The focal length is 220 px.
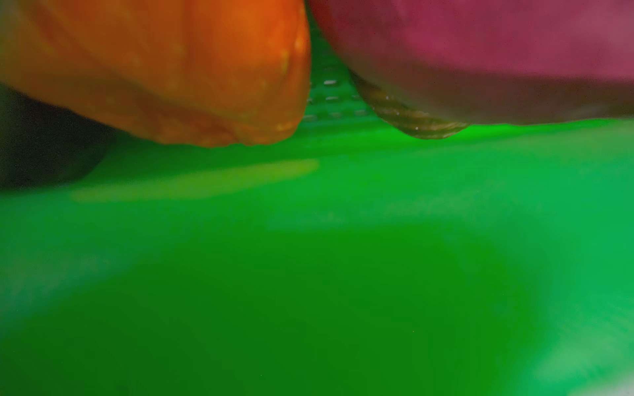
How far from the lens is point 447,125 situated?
8.7 cm

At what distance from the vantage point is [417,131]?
92 millimetres

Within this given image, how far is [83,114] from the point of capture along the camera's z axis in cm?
6.0

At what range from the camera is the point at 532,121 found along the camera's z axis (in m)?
0.067

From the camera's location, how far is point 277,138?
2.94 inches

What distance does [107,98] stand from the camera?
0.190ft

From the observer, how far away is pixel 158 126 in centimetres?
6.6

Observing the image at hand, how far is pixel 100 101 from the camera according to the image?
5.8 centimetres

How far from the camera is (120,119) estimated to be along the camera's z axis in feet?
0.207
